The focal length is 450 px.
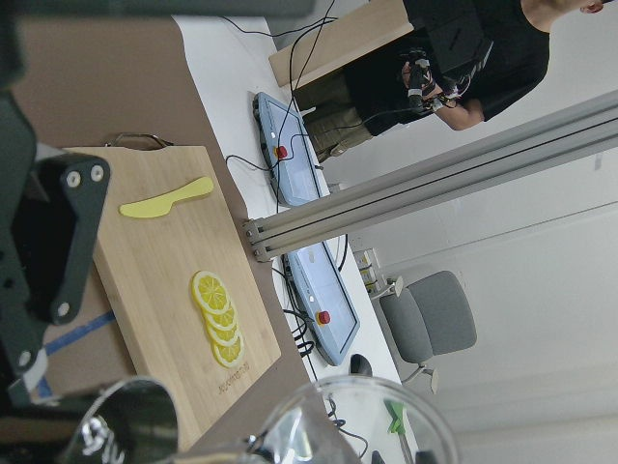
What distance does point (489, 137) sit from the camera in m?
0.551

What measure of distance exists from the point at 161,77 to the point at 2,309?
0.579 m

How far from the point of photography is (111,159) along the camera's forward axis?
483 mm

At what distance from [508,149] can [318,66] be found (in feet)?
2.694

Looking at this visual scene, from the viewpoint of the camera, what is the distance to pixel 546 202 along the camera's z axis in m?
2.308

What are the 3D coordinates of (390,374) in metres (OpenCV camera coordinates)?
(0.249, 0.445, 1.379)

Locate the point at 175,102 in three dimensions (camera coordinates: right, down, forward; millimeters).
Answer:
(-195, -184, 645)

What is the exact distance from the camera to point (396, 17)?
1.148 m

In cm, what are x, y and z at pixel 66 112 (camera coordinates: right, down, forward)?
(-25.8, -12.5, 47.1)

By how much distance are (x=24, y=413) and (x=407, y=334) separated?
7.788ft

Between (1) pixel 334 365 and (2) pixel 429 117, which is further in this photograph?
(2) pixel 429 117

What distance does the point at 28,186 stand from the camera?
0.139 metres

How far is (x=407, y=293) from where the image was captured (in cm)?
237.5

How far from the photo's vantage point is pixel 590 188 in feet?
7.290

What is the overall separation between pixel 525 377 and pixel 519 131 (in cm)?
244.8

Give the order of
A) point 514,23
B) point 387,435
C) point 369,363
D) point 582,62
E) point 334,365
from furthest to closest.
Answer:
point 582,62 > point 514,23 > point 369,363 > point 334,365 > point 387,435

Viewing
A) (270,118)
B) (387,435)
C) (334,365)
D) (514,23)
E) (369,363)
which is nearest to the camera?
(387,435)

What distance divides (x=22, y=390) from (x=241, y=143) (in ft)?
2.935

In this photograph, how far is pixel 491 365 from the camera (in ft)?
8.577

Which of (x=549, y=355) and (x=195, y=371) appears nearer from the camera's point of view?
(x=195, y=371)

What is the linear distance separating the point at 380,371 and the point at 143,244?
99.5cm

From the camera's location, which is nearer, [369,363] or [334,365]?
[334,365]

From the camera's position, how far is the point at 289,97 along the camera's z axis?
132.7cm
